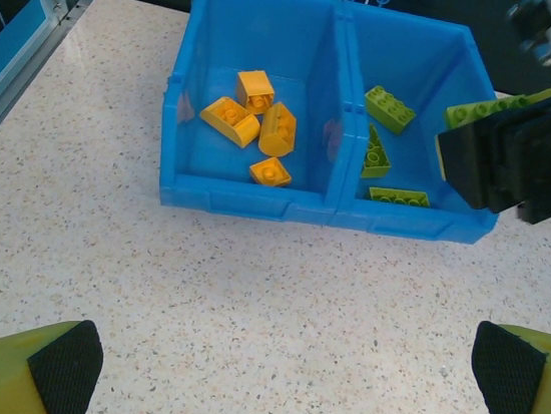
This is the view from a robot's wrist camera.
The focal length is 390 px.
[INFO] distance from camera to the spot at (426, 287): 38.0 centimetres.
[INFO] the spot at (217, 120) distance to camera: 41.6 centimetres.
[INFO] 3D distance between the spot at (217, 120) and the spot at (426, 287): 27.2 centimetres.
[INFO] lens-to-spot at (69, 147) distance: 39.3 centimetres.
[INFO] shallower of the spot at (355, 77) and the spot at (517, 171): The spot at (517, 171).
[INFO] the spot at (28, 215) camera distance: 34.8 centimetres.
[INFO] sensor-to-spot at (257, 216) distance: 36.0 centimetres.
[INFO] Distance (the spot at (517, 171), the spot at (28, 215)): 38.0 centimetres.
